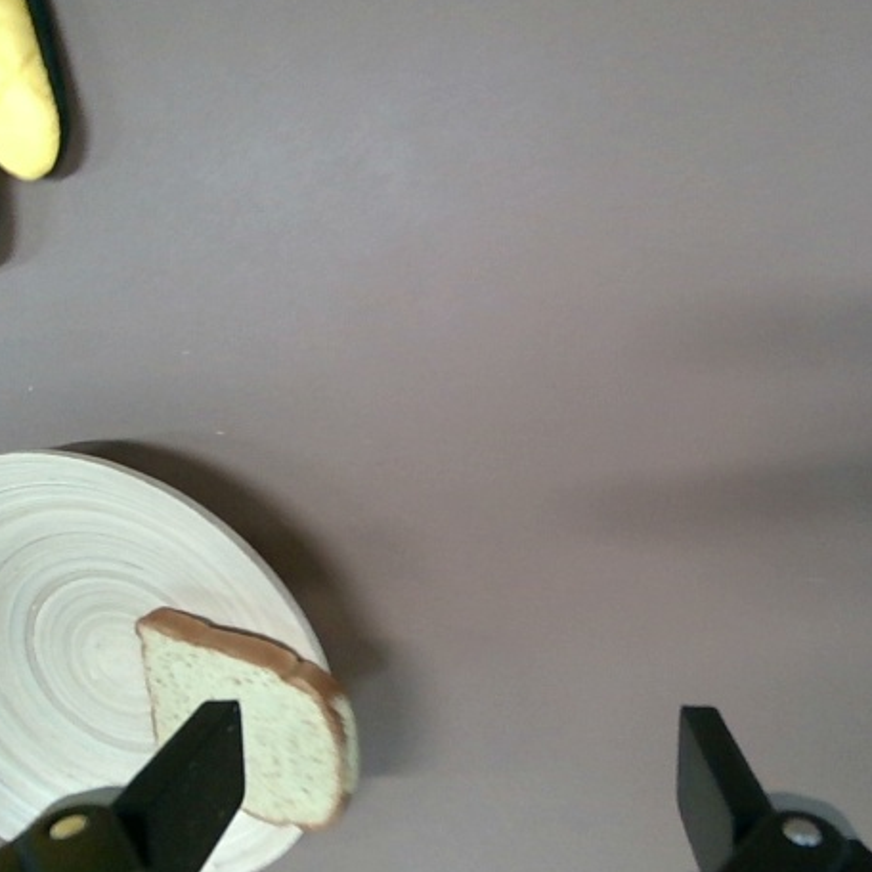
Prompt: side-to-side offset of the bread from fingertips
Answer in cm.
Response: left: 10.4

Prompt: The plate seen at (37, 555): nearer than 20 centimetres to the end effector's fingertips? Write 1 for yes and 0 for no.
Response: 0

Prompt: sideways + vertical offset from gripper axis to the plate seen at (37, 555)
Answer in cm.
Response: left: 27.0, down: 3.3

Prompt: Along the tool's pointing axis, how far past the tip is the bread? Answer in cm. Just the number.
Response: 22.5

